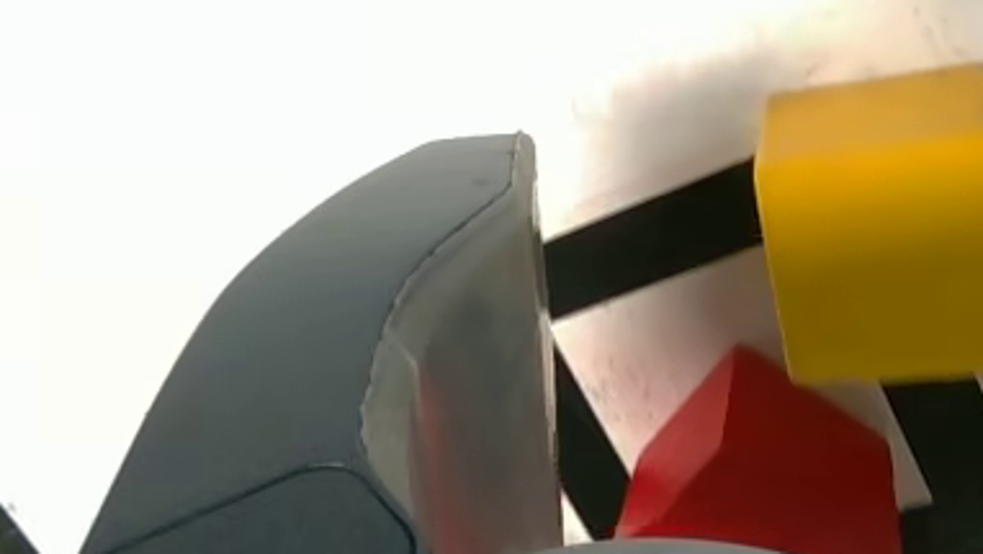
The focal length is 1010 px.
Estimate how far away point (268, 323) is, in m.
0.09
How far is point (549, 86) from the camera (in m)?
0.20
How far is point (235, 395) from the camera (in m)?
0.08
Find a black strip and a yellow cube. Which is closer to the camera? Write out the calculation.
Black strip: pixel (706, 222), depth ≈ 20.7 cm
Yellow cube: pixel (896, 184), depth ≈ 15.4 cm
Depths: 15.4 < 20.7
Closer to the camera: yellow cube
